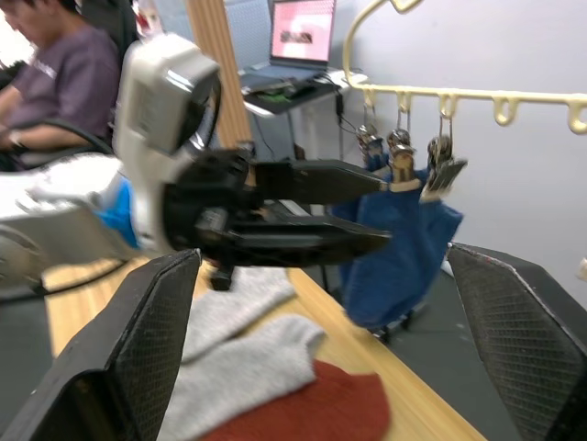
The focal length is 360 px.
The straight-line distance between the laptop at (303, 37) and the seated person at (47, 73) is thirty-four inches.
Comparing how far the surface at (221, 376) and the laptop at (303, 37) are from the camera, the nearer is the surface at (221, 376).
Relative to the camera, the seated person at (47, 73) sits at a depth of forty-one inches.
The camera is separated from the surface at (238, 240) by seven inches.
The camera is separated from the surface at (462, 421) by thirteen inches.
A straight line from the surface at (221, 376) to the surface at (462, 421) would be nine inches long.
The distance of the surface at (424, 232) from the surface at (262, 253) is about seven inches.
